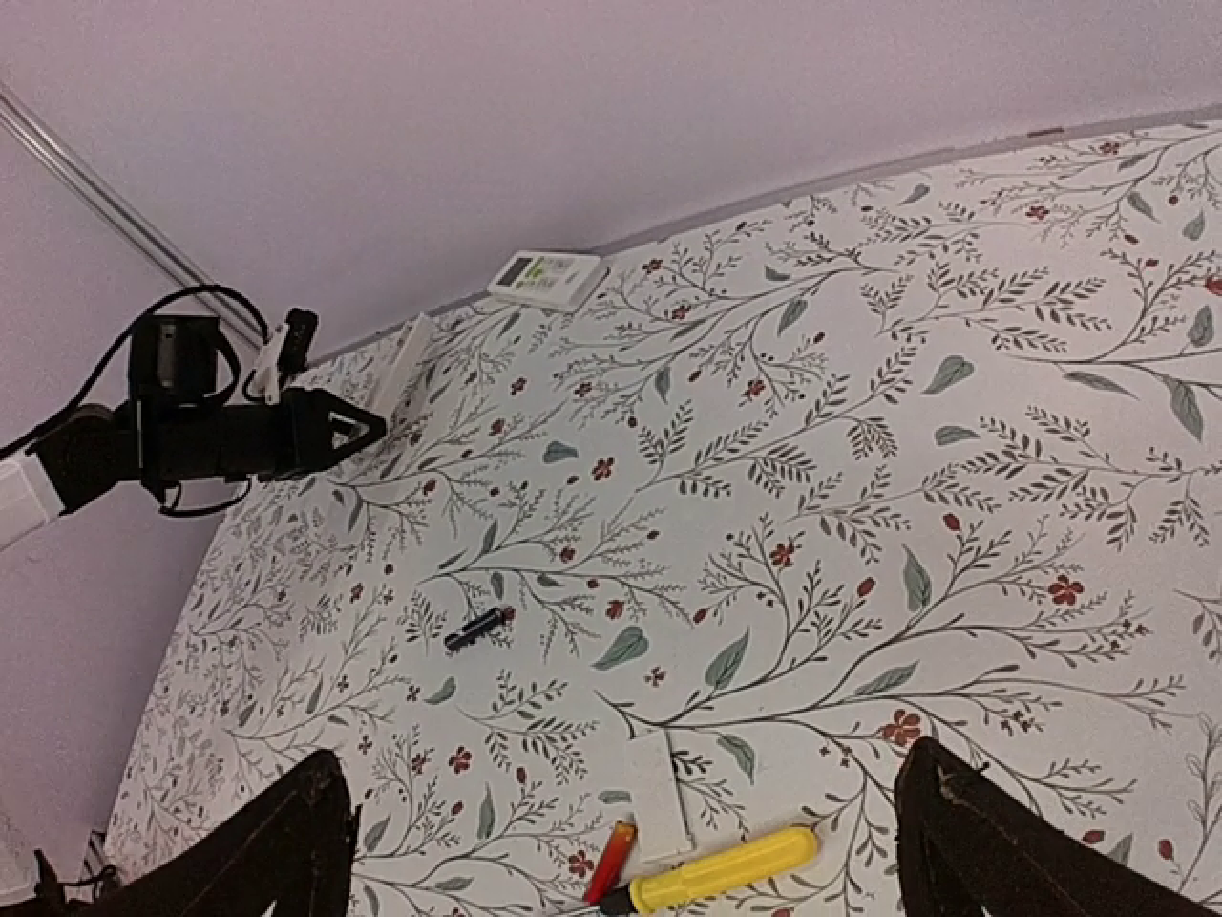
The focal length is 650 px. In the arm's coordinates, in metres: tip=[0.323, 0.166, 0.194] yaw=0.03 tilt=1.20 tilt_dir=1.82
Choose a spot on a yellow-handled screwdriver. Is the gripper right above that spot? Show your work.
Yellow-handled screwdriver: at (783, 851)
Going straight down, the gripper lands at: (863, 841)
Gap right in the picture ≈ -0.029 m
Gap up in the picture ≈ 0.001 m
Picture right, in the arm's axes = (cos(yaw), sin(yaw)) = (cos(0.03), sin(0.03)) = (1.000, 0.030)
Picture up, in the arm's axes = (-sin(yaw), cos(yaw)) = (-0.030, 1.000)
Move = gap right · picture right + gap up · picture up = -0.029 · (1.000, 0.030) + 0.001 · (-0.030, 1.000) = (-0.029, 0.000) m
New position = tip + move = (0.323, 0.166) + (-0.029, 0.000) = (0.294, 0.166) m
Length of the move = √((-0.029)² + 0.000²) = 0.029 m
Lined up (within 0.02 m)? 0.029 ≥ 0.02, so no
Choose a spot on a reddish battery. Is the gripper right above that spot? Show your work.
Reddish battery: at (617, 849)
Going straight down, the gripper lands at: (863, 841)
Gap right in the picture ≈ -0.109 m
Gap up in the picture ≈ 0.011 m
Picture right, in the arm's axes = (cos(yaw), sin(yaw)) = (cos(0.03), sin(0.03)) = (1.000, 0.030)
Picture up, in the arm's axes = (-sin(yaw), cos(yaw)) = (-0.030, 1.000)
Move = gap right · picture right + gap up · picture up = -0.109 · (1.000, 0.030) + 0.011 · (-0.030, 1.000) = (-0.109, 0.008) m
New position = tip + move = (0.323, 0.166) + (-0.109, 0.008) = (0.214, 0.174) m
Length of the move = √((-0.109)² + 0.008²) = 0.109 m
Lined up (within 0.02 m)? 0.109 ≥ 0.02, so no
